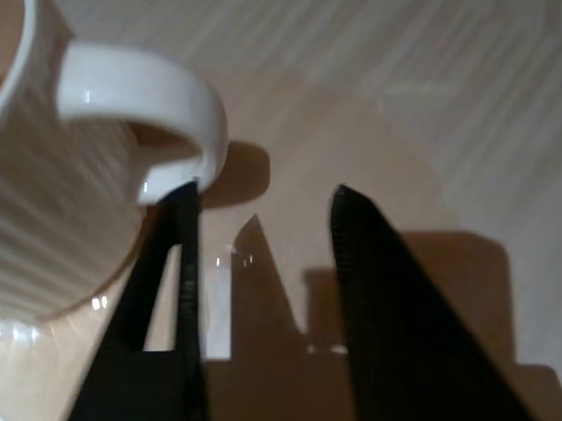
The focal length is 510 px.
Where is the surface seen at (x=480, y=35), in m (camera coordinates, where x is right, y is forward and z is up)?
(0.076, 0.203, 0.067)

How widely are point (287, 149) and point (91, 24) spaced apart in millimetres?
107

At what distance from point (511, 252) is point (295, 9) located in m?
0.126

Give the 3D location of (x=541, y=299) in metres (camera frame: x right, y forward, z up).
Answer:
(0.082, 0.169, -0.029)

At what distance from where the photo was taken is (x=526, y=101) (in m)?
0.193

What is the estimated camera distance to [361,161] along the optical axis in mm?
187

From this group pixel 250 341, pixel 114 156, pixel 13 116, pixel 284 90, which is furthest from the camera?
pixel 284 90

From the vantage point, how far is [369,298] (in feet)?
0.300

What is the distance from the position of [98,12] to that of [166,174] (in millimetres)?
107

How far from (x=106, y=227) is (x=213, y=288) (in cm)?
4.3

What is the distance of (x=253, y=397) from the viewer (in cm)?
16.2

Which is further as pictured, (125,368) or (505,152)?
(505,152)

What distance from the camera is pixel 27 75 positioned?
0.330 feet

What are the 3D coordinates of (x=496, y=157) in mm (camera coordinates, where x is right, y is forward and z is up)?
(75, 186, 19)

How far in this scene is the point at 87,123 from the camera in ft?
0.402

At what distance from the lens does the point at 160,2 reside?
0.215 meters

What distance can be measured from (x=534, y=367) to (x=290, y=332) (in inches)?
2.97

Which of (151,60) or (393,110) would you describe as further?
(393,110)

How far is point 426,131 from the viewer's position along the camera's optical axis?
0.191m

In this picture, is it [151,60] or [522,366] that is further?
[522,366]

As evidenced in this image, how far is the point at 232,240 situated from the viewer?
17.9cm

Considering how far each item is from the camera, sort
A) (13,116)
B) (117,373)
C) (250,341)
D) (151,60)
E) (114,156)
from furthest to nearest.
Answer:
(250,341)
(114,156)
(151,60)
(13,116)
(117,373)
